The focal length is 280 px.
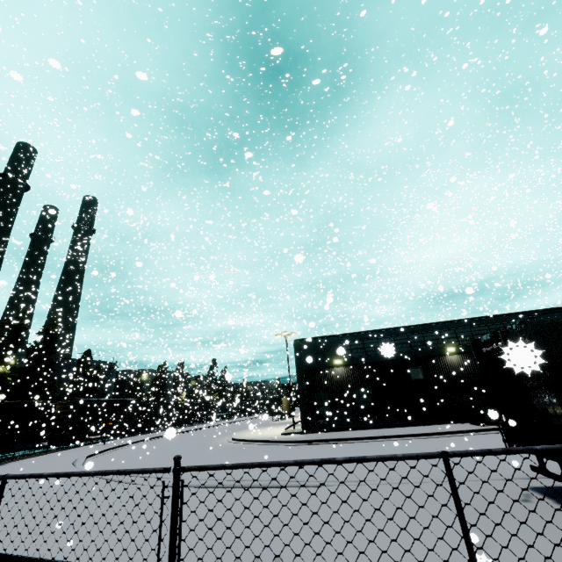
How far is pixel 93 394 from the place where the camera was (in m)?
49.3

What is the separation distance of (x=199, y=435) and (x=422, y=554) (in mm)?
35805

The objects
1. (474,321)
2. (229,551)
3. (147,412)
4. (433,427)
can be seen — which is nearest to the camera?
(229,551)

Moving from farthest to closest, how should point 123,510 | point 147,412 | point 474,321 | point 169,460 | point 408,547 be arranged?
point 147,412 → point 474,321 → point 169,460 → point 123,510 → point 408,547

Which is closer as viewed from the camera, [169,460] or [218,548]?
[218,548]

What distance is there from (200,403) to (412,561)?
64176mm

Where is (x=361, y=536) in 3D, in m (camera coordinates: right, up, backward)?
(1.50, -4.75, -5.23)

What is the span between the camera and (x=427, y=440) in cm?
1697

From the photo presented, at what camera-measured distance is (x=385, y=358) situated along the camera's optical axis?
2447 cm

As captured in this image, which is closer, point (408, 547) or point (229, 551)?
point (408, 547)

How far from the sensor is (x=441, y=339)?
24.3 meters

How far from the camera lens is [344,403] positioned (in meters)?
23.8

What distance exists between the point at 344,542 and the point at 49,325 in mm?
50906

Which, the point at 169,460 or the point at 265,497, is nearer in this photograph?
the point at 265,497

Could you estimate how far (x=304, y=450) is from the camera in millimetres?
17250

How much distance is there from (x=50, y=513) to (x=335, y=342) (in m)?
21.2

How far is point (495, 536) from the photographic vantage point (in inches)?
191

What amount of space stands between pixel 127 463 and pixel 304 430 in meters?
12.9

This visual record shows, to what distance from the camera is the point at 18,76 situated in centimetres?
449

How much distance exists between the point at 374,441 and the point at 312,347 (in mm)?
9533

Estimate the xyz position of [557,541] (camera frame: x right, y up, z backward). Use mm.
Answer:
(4453, -4198, -4531)

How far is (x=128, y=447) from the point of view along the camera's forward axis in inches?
1120

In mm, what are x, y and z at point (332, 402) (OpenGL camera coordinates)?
(4387, -10387, -24000)
